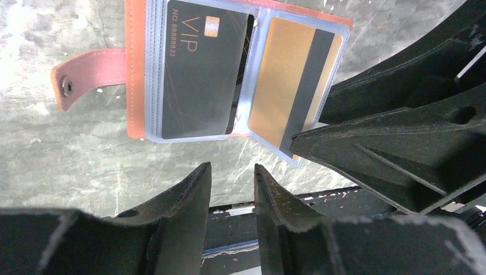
If a spotlight sweeping sideways lit the black VIP credit card @ 200,69 first and then the gold credit card @ 281,86, which way was it moving, right or left?
(1) left
(2) right

(2)

A point one quarter of the way from the black VIP credit card @ 200,69 toward the gold credit card @ 281,86 lies on which side of the black VIP credit card @ 200,69, right or left?
(1) right
(2) left

(1)

